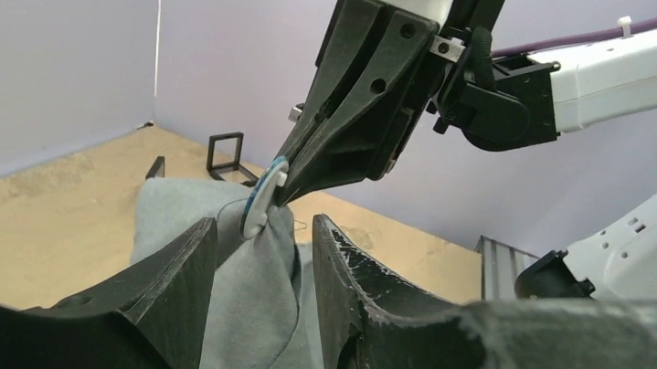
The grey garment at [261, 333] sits 71 millimeters from the gripper's fingertips.
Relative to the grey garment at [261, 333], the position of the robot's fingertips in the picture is higher.
